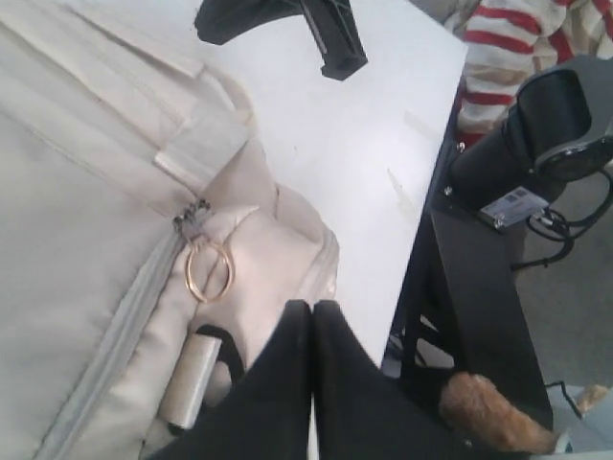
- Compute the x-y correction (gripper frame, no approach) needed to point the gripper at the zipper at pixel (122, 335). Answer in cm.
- 7.9 cm to the left, 4.9 cm down
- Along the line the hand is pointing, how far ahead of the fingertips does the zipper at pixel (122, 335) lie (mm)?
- about 68 mm
